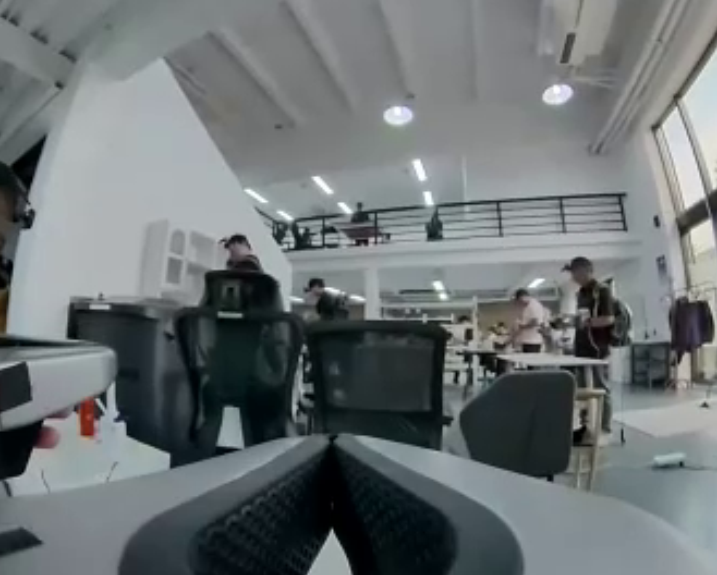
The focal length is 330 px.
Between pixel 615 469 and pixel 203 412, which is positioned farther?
pixel 615 469

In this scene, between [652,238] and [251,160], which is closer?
[652,238]

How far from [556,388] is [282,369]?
963 millimetres

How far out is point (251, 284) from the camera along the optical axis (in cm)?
113.9

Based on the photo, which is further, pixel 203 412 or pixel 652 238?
pixel 652 238

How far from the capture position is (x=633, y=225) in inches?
191.02

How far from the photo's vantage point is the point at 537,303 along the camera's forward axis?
4.240m

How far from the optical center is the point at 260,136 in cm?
650.7

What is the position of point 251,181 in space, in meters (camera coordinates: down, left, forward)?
(-2.263, 2.291, 6.621)

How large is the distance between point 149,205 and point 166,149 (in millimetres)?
595

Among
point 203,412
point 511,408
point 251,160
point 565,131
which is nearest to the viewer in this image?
point 511,408

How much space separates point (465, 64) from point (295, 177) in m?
3.817

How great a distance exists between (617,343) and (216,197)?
162.43 inches

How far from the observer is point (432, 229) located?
6117 mm

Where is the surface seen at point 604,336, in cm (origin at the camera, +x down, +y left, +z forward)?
(41.6, -200.0, 232.0)

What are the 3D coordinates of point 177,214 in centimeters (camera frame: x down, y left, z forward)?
(-68.9, 173.0, 284.3)

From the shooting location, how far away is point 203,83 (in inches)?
196.02

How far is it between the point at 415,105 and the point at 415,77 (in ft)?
2.404

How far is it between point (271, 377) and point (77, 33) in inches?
86.23

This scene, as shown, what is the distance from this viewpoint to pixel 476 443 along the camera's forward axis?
41.46 inches

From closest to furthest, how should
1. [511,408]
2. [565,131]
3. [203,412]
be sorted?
[511,408] → [203,412] → [565,131]

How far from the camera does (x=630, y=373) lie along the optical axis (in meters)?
4.540

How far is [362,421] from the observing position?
3.683 feet
